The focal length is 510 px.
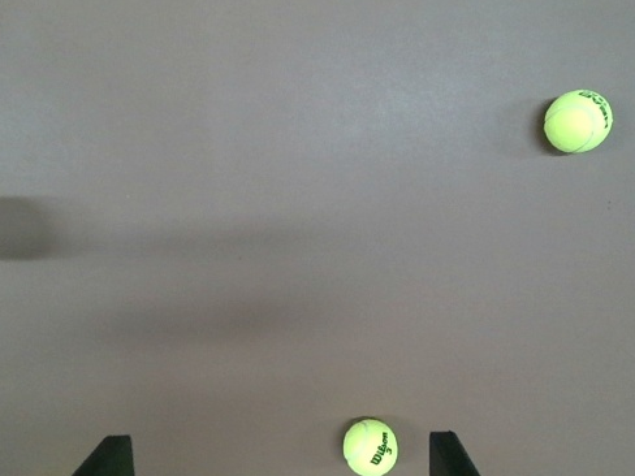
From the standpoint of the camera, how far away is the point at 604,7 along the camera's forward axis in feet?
1.861

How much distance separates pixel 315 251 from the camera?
0.620m

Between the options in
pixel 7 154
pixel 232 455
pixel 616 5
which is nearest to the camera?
pixel 616 5

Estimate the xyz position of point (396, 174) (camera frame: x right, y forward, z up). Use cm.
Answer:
(9.3, 60.3, 7.5)

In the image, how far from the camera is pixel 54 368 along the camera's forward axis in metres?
0.653

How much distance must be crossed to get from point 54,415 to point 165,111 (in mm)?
432

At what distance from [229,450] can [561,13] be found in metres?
0.674

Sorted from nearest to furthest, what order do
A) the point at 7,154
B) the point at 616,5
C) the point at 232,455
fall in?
the point at 616,5, the point at 7,154, the point at 232,455

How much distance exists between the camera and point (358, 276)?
62.4cm

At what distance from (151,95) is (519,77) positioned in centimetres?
42.6

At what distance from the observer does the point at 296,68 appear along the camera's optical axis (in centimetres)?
58.4

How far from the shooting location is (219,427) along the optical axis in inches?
26.11

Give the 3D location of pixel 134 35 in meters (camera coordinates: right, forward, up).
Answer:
(-0.209, 0.581, 0.231)

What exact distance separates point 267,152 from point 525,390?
44.8 centimetres

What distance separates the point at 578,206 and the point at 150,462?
647 mm

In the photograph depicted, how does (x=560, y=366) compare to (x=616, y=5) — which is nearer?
(x=616, y=5)

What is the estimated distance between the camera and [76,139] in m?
0.602

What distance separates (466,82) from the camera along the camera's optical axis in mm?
584

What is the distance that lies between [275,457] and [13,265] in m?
0.420

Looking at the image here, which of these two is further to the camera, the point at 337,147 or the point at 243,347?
the point at 243,347

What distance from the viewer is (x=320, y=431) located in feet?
2.170

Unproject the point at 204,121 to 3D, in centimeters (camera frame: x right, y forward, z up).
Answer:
(-13.2, 59.6, 13.7)

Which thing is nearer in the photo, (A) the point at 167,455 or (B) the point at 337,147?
(B) the point at 337,147
